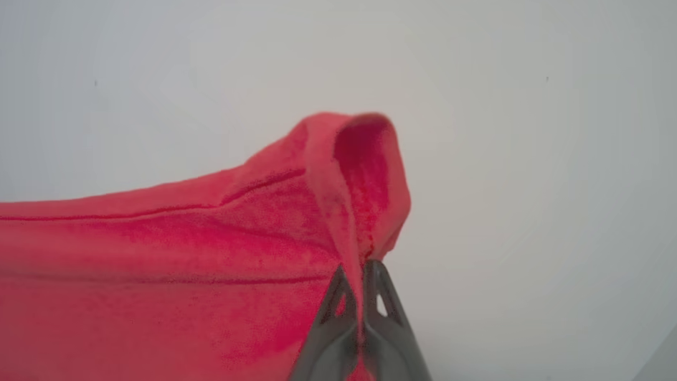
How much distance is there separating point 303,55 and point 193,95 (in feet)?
0.456

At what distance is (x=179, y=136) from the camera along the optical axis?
45.3cm

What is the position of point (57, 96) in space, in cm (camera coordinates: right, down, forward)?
(-36.3, -12.1, 47.5)

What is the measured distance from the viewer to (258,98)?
1.332 ft

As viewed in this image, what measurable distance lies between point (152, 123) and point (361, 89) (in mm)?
266

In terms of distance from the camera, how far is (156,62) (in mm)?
415

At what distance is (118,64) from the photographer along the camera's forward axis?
429 millimetres

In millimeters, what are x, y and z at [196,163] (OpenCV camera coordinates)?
(-179, -33, 465)

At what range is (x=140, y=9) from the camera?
0.405 metres

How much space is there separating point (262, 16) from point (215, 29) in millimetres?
54

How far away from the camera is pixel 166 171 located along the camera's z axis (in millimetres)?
483

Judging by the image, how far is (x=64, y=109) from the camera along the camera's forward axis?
0.482m

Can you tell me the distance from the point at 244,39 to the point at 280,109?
80mm

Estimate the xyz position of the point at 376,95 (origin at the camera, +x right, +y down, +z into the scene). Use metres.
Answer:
(0.040, -0.098, 0.371)

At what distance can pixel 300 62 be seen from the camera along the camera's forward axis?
0.385 metres

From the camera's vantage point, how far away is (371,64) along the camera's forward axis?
37.1 centimetres

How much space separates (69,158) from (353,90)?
1.399ft
